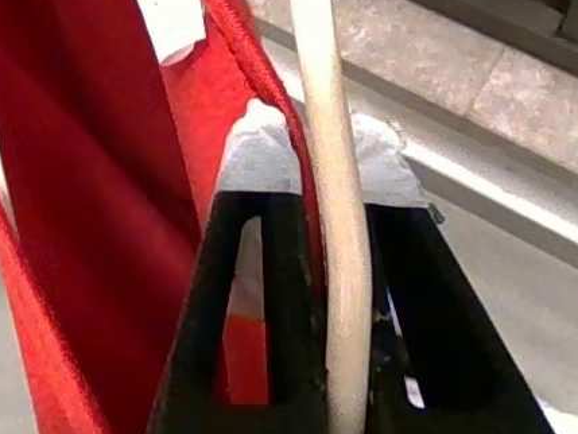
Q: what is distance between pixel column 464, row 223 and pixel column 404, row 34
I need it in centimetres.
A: roughly 29 cm
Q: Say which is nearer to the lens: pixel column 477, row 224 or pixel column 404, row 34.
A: Pixel column 404, row 34 is the nearer one.
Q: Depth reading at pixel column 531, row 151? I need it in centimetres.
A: Around 88 cm.
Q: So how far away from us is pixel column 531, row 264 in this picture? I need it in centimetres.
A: Looks like 110 cm.
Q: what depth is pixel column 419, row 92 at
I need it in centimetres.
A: I'd say 91 cm.
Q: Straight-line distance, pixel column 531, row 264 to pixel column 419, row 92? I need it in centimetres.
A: I get 31 cm.
